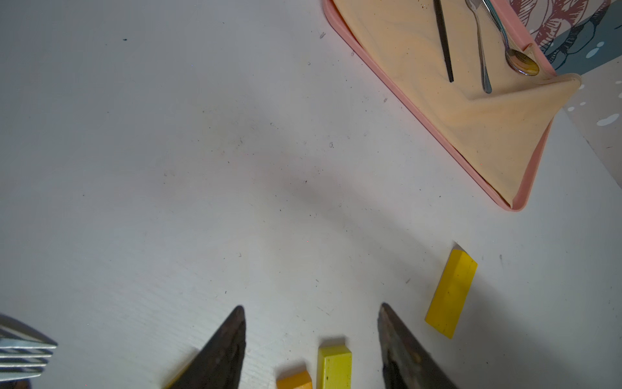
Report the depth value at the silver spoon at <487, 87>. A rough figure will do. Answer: about 12 in
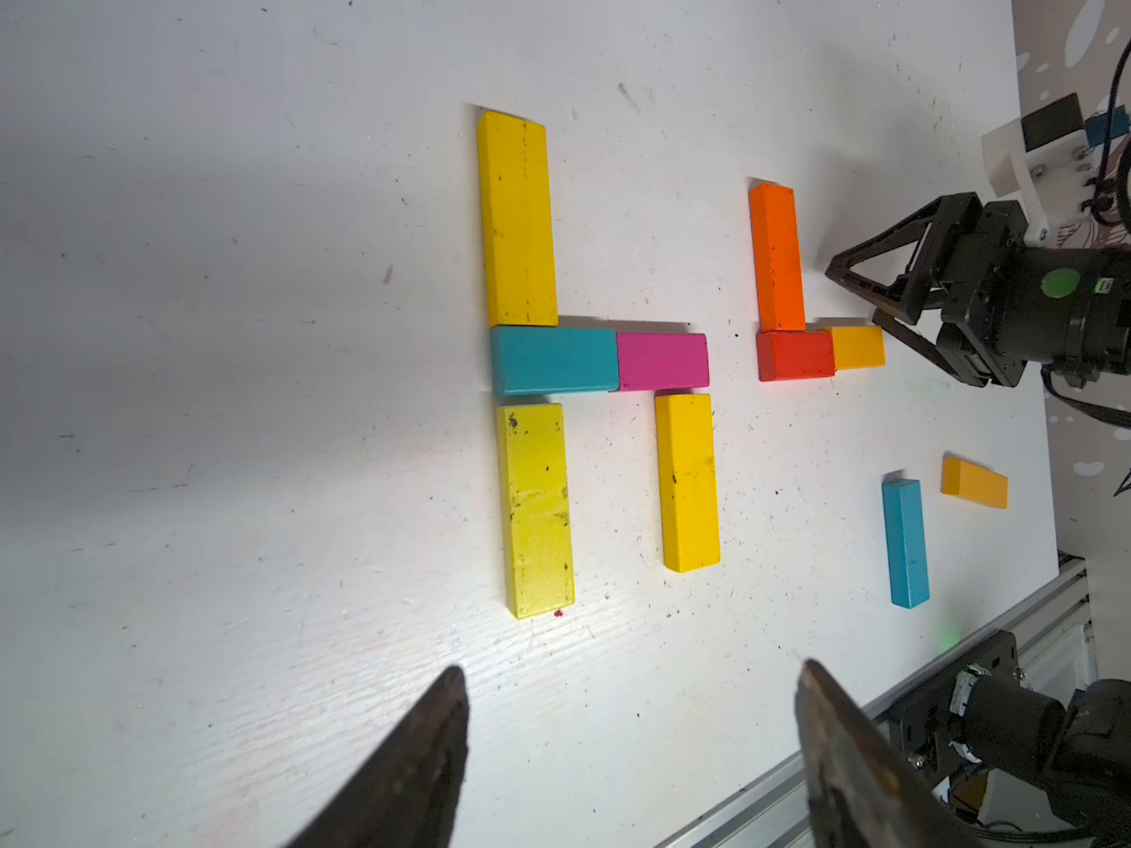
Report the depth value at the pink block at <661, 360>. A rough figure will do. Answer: about 10 in
